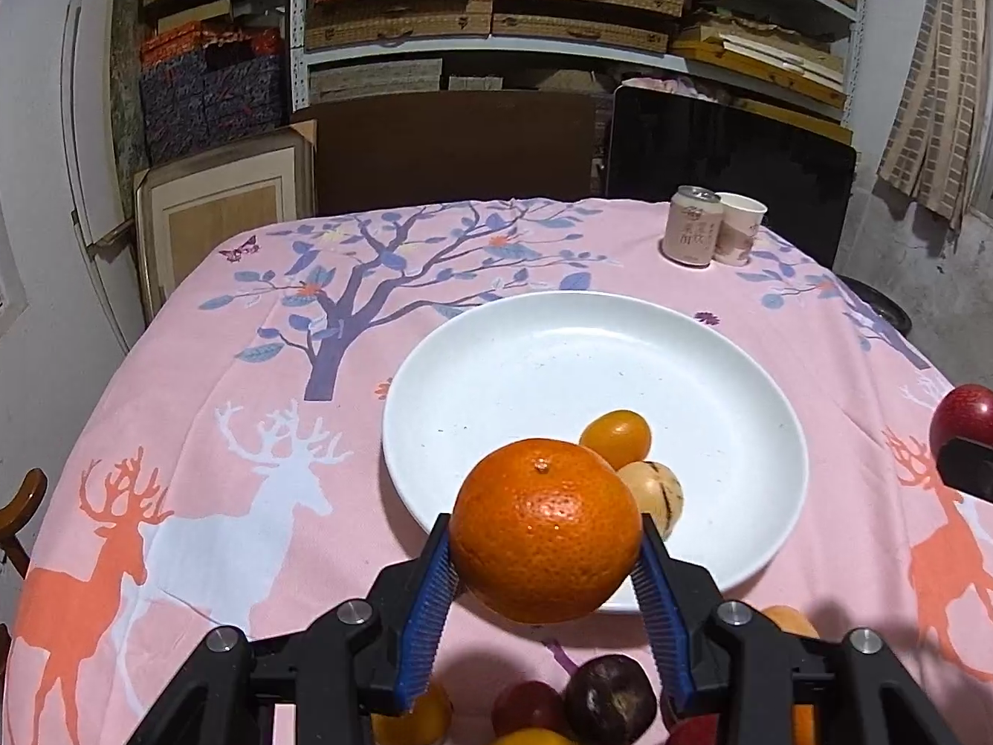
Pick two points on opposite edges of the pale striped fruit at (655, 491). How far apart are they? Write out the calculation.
True size ~ 3.7 cm
Edges: (638, 461), (675, 523)
Size in pixels = sqrt((675 - 638)**2 + (523 - 461)**2) = 72 px
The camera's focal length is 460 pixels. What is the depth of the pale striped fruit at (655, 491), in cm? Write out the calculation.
Depth = focal length * true size / size in pixels = 460 * 3.7 / 72 = 23.6 cm
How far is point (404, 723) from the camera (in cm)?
13.3
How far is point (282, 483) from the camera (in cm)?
23.8
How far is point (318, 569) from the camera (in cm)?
20.3
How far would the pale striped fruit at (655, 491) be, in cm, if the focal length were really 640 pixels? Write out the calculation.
Depth = focal length * true size / size in pixels = 640 * 3.7 / 72 = 32.9 cm
